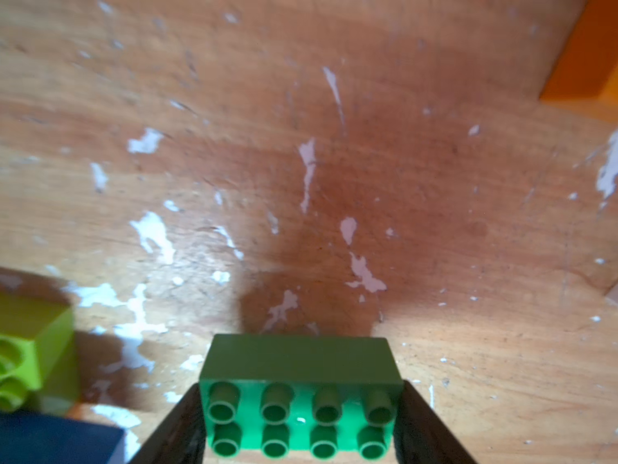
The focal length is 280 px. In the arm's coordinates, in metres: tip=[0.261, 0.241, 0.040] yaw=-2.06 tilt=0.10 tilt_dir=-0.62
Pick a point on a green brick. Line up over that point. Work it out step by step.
Green brick: at (302, 383)
Spot straight below the gripper: (304, 397)
Offset right in the image ≈ 0.000 m
Offset up in the image ≈ 0.016 m
Image right, in the arm's axes = (cos(yaw), sin(yaw)) = (cos(-2.06), sin(-2.06)) = (-0.470, -0.883)
Image up, in the arm's axes = (-sin(yaw), cos(yaw)) = (0.883, -0.470)
Move = offset right × image right + offset up × image up = 0.000 × (-0.470, -0.883) + 0.016 × (0.883, -0.470) = (0.014, -0.008) m
Goal = tip + move = (0.261, 0.241) + (0.014, -0.008) = (0.275, 0.233) m
Distance to move = √(0.014² + (-0.008)²) = 0.016 m
Already lined up (within 0.02 m)? 0.016 < 0.02, so yes
